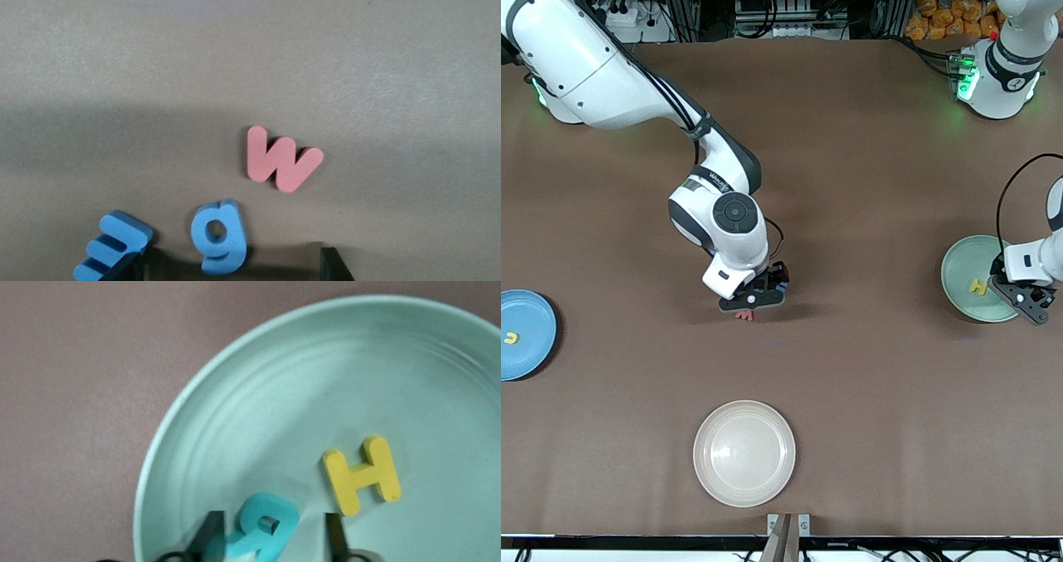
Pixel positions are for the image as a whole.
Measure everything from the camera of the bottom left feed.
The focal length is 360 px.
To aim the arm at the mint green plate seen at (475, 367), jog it 91 millimeters right and 81 millimeters up.
